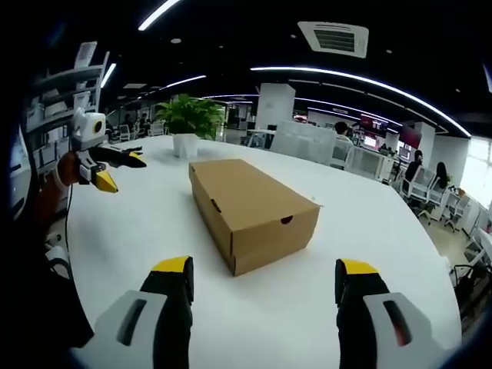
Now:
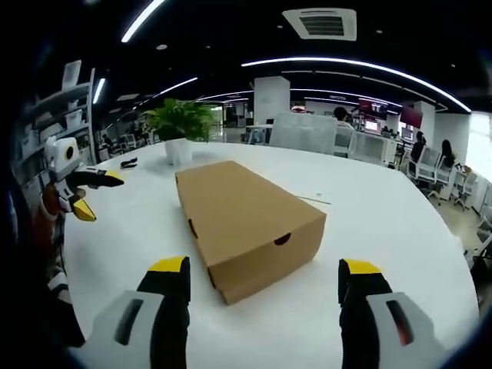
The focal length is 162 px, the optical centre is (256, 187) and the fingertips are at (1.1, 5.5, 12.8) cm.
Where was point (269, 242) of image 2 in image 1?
[277, 220]
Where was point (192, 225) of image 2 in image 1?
[215, 203]
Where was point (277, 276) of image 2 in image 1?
[278, 255]
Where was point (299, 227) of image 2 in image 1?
[298, 213]
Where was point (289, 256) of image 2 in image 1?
[289, 238]
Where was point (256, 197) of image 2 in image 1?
[264, 189]
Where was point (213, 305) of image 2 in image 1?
[222, 275]
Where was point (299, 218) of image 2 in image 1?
[298, 207]
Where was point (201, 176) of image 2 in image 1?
[216, 168]
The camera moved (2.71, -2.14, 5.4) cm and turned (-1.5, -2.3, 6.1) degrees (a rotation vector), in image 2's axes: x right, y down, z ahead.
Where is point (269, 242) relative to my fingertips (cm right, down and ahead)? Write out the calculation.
Same point in image 1: (277, 220)
Lens distortion: too large to triangulate
Estimated depth ~ 15.4 cm
Right of the camera ~ 1.3 cm
Down from the camera ~ 5.5 cm
From the fingertips = (right, down, depth) - fingertips = (1.3, 5.5, 15.4) - (1.1, 5.5, 12.8) = (0.2, 0.0, 2.6) cm
Between the fingers? no
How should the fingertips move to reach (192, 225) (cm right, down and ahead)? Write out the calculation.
Same point in image 1: (215, 203)
Lens distortion: too large to triangulate
Estimated depth ~ 17.6 cm
Right of the camera ~ -7.5 cm
Down from the camera ~ 4.5 cm
From the fingertips = (right, down, depth) - fingertips = (-7.5, 4.5, 17.6) - (1.1, 5.5, 12.8) = (-8.6, -1.0, 4.8) cm
Between the fingers? no
